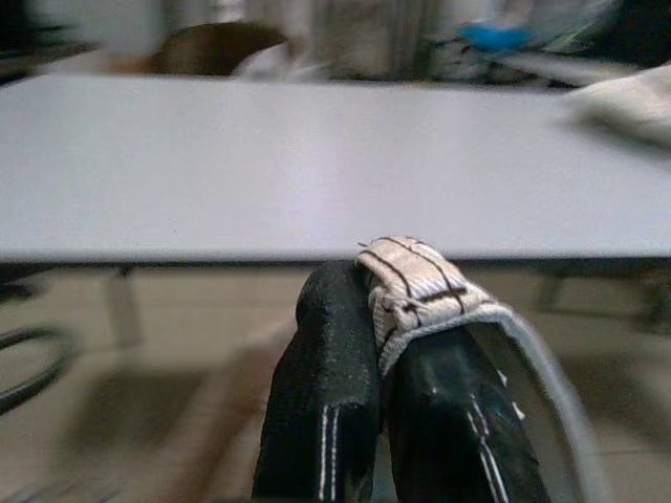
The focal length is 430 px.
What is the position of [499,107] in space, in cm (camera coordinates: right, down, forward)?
(30.6, -27.1, 78.9)

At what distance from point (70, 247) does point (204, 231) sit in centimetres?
8.8

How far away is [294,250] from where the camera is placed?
298 millimetres

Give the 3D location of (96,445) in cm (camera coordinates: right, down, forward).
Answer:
(-47.8, 38.8, 84.5)

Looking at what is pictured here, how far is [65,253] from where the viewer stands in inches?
11.11

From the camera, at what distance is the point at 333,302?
0.072 m

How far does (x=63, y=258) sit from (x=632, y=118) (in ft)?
2.262

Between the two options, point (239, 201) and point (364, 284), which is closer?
point (364, 284)

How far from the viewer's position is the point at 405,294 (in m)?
0.068

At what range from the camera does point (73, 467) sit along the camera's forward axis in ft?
2.659

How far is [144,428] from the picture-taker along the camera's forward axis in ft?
2.893

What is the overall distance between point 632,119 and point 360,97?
45.0cm

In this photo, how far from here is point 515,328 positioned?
72 mm

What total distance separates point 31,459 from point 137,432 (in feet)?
0.617

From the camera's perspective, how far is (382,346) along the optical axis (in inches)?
2.57

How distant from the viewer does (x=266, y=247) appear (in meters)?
0.300

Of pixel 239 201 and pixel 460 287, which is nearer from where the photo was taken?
pixel 460 287

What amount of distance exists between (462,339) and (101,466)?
97.3 centimetres

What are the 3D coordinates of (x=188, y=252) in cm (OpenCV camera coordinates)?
(-10.1, 0.0, 29.0)

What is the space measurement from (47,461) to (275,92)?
838 millimetres
